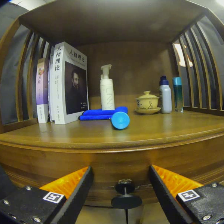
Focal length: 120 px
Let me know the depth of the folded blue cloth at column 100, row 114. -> about 0.354 metres
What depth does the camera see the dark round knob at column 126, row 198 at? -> about 0.097 metres
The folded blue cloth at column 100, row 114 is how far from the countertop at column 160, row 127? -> about 0.197 metres
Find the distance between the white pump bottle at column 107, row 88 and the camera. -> about 0.387 metres
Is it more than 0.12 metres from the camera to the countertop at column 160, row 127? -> yep
